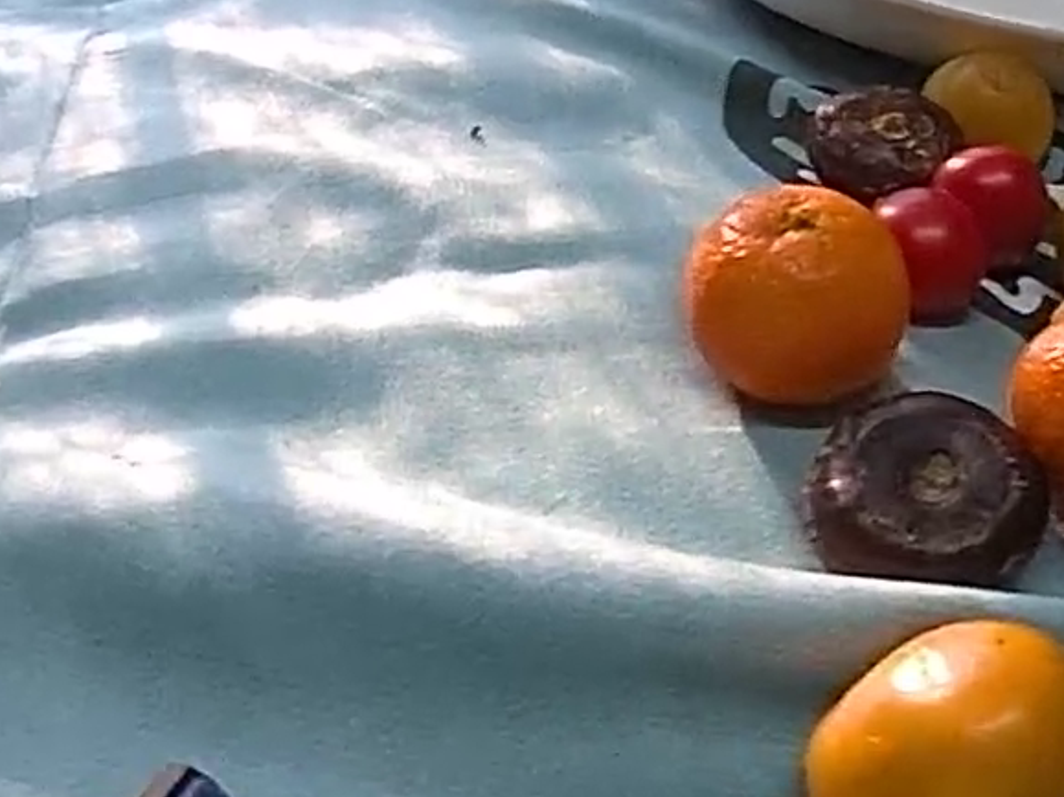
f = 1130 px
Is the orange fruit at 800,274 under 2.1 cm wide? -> No.
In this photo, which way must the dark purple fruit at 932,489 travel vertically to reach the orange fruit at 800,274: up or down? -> up
